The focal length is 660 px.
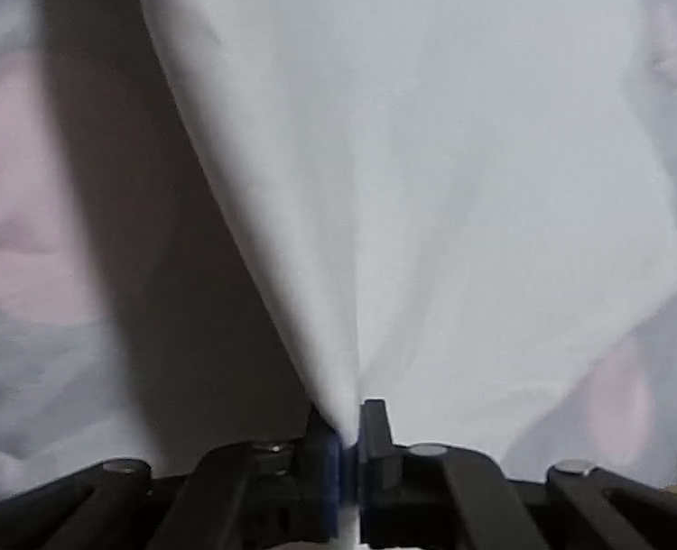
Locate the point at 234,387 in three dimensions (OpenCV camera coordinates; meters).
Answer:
(-0.030, 0.032, 0.188)

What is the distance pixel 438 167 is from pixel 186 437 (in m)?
0.135

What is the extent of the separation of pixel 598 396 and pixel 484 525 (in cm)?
25.7

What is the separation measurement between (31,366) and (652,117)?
37.7cm

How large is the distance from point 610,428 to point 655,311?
8.1 cm

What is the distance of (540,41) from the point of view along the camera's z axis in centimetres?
30.2

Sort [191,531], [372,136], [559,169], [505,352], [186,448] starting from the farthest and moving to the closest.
[559,169] > [505,352] > [372,136] > [186,448] > [191,531]

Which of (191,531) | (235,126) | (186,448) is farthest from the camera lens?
(186,448)

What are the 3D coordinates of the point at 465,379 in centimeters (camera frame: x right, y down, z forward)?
(4.7, 3.9, 24.7)

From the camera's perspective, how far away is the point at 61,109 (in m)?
0.163

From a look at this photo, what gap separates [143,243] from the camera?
0.175m

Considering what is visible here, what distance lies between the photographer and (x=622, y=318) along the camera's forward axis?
0.322 m

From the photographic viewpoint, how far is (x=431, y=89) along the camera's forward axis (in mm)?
249

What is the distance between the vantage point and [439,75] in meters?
0.253

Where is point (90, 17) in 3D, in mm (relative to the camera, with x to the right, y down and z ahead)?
(-69, -71, 169)

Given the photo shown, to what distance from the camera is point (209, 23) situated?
5.04 inches

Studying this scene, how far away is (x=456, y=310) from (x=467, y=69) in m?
0.100

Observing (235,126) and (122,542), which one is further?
(235,126)

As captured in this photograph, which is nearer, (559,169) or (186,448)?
(186,448)

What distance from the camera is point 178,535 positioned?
0.232 ft

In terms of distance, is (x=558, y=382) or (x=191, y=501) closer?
(x=191, y=501)

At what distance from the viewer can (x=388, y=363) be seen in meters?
0.222

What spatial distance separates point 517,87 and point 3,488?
0.838 feet
